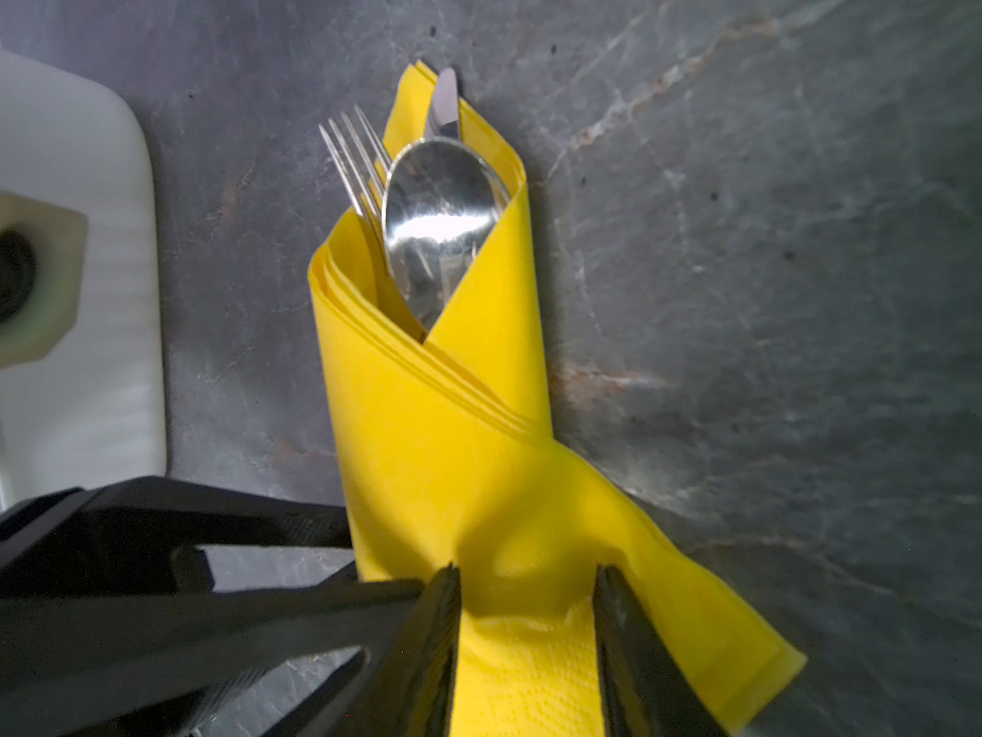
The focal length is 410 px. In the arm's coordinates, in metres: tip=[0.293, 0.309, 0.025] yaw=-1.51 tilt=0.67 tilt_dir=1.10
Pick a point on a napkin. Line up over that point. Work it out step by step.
Napkin: at (465, 487)
Where the gripper would land: (522, 591)
Error right in the picture ≈ -0.012 m
Error up in the picture ≈ 0.022 m
Picture right, in the arm's axes = (cos(yaw), sin(yaw)) = (cos(-1.51), sin(-1.51)) = (0.061, -0.998)
Picture up, in the arm's axes = (-sin(yaw), cos(yaw)) = (0.998, 0.061)
Move = error right × picture right + error up × picture up = -0.012 × (0.061, -0.998) + 0.022 × (0.998, 0.061) = (0.021, 0.013) m
New position = tip + move = (0.293, 0.309) + (0.021, 0.013) = (0.314, 0.322) m
Length of the move = √(0.021² + 0.013²) = 0.025 m
Lined up to begin with (within 0.02 m)? 0.025 ≥ 0.02, so no
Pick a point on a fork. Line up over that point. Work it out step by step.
Fork: at (363, 182)
Where the gripper would land: (522, 591)
Error right in the picture ≈ -0.065 m
Error up in the picture ≈ 0.093 m
Picture right, in the arm's axes = (cos(yaw), sin(yaw)) = (cos(-1.51), sin(-1.51)) = (0.061, -0.998)
Picture up, in the arm's axes = (-sin(yaw), cos(yaw)) = (0.998, 0.061)
Move = error right × picture right + error up × picture up = -0.065 × (0.061, -0.998) + 0.093 × (0.998, 0.061) = (0.089, 0.071) m
New position = tip + move = (0.293, 0.309) + (0.089, 0.071) = (0.382, 0.380) m
Length of the move = √(0.089² + 0.071²) = 0.114 m
Lined up to begin with (within 0.02 m)? 0.114 ≥ 0.02, so no
